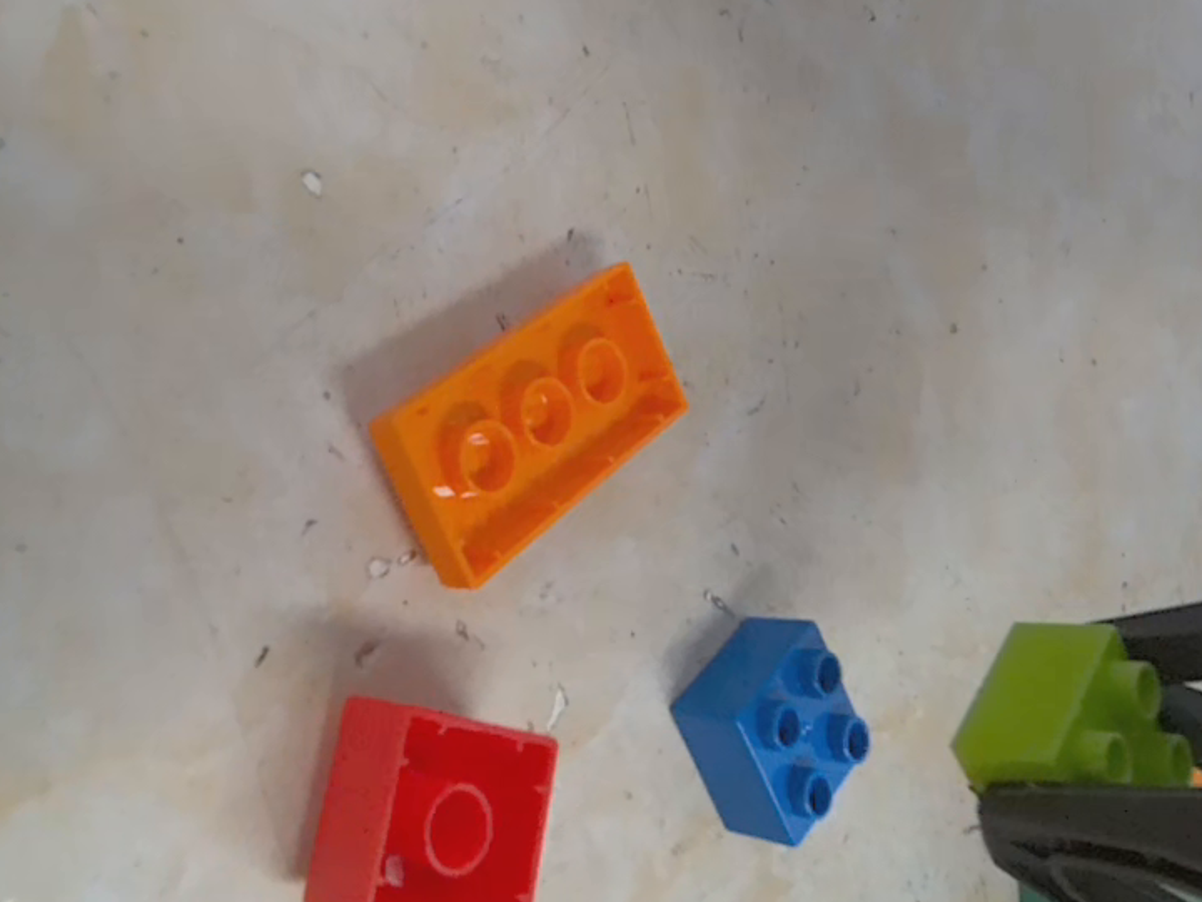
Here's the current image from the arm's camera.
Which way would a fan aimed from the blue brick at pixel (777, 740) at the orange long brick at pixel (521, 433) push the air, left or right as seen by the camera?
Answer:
Left.
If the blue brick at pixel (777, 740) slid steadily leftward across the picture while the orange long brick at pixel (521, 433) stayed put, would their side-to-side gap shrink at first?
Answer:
Yes.
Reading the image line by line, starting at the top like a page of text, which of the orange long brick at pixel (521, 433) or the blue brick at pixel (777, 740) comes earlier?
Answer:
The orange long brick.
